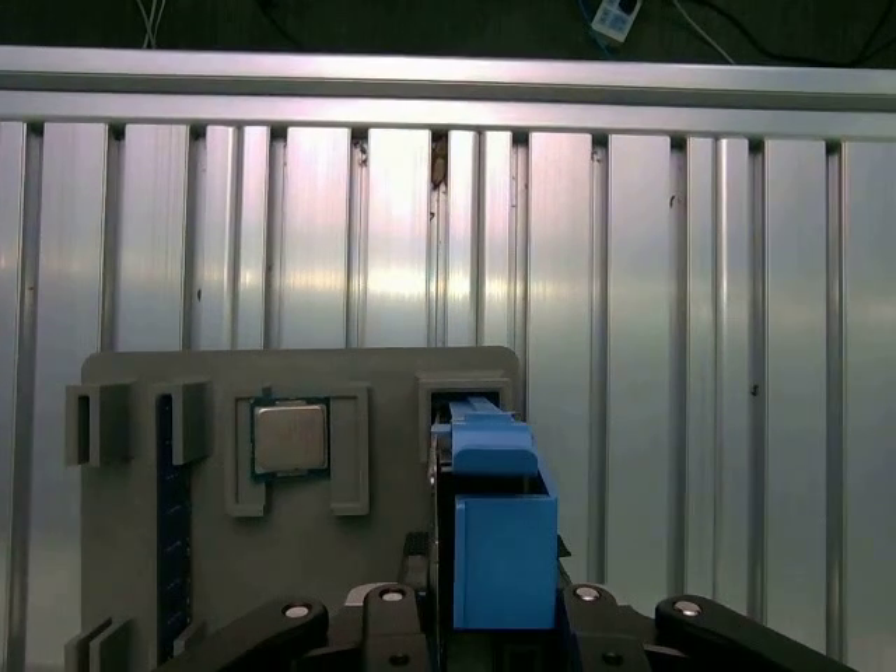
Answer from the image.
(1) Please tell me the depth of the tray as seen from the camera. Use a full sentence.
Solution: The distance between the lens and the tray is 10.3 inches.
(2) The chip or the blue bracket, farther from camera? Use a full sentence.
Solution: Measured from the camera, the farther of the chip and the blue bracket is the chip.
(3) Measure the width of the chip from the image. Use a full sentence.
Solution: The true width of the chip is 1.3 inches.
